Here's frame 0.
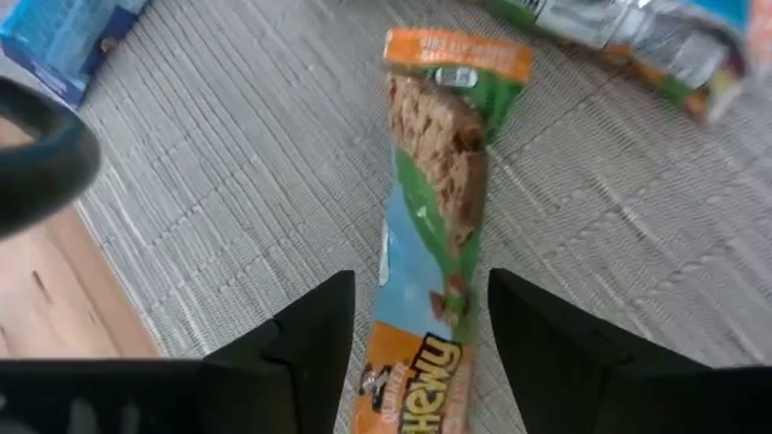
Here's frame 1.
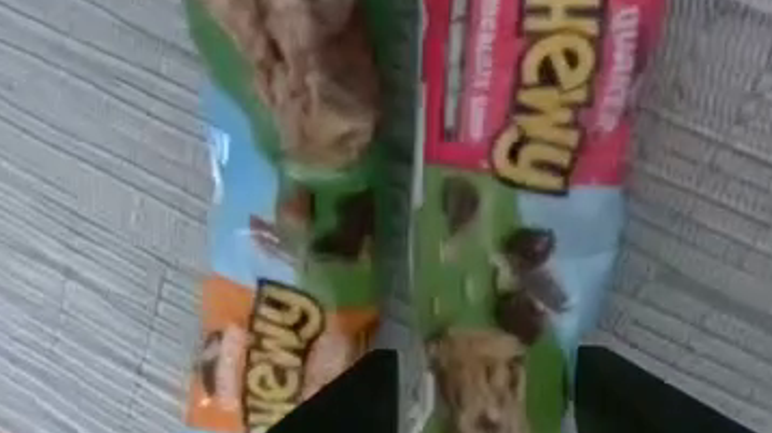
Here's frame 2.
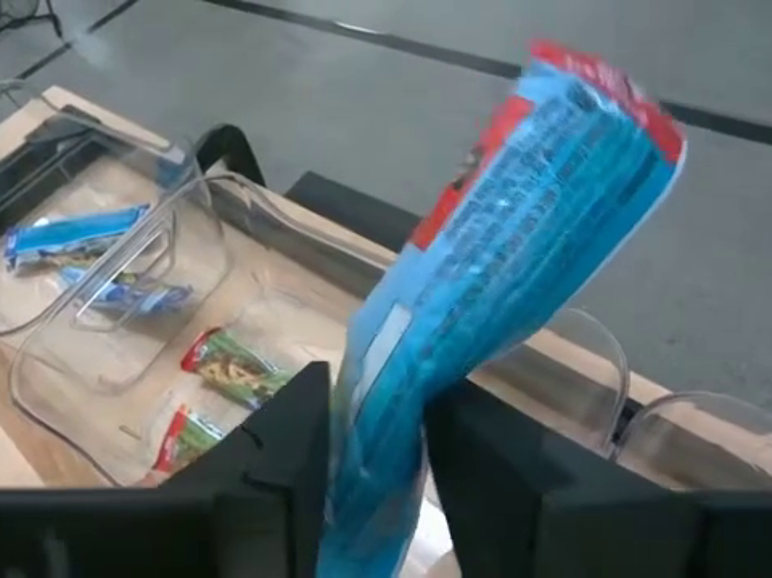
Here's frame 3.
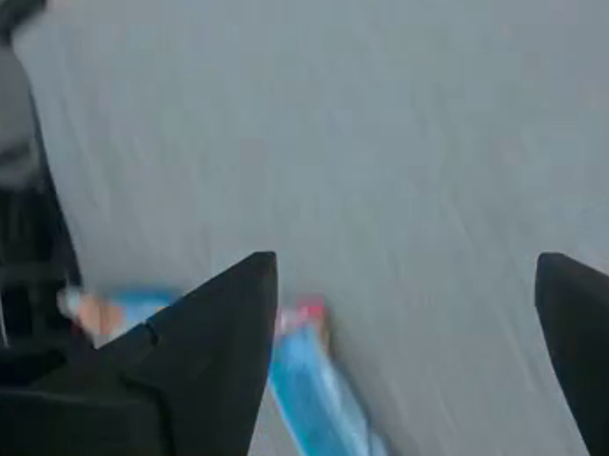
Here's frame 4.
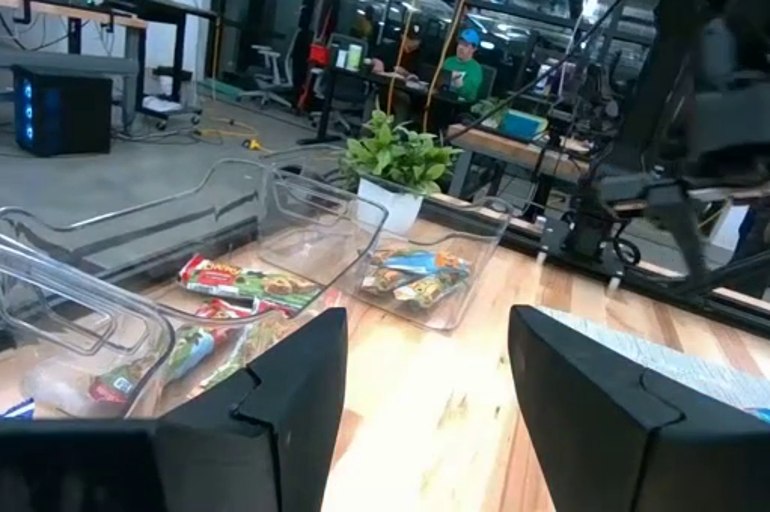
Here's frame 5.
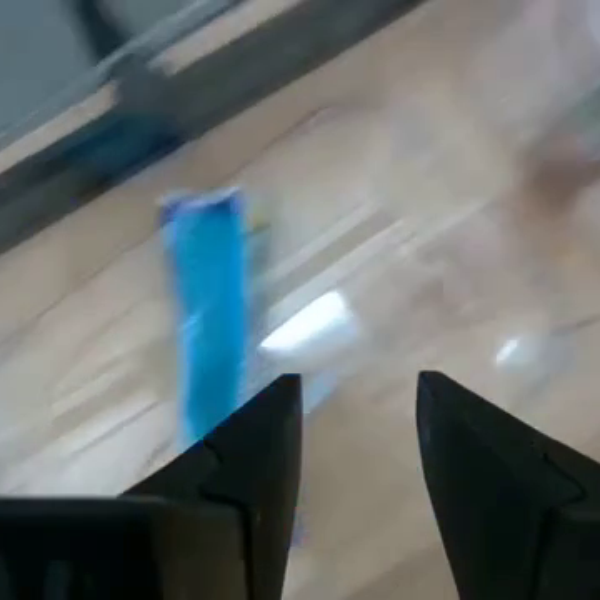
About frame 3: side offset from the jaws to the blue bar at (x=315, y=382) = Left by 1.1 inches.
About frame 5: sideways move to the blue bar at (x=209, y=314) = Left by 2.1 inches.
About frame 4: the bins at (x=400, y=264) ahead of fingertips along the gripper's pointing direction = 15.8 inches.
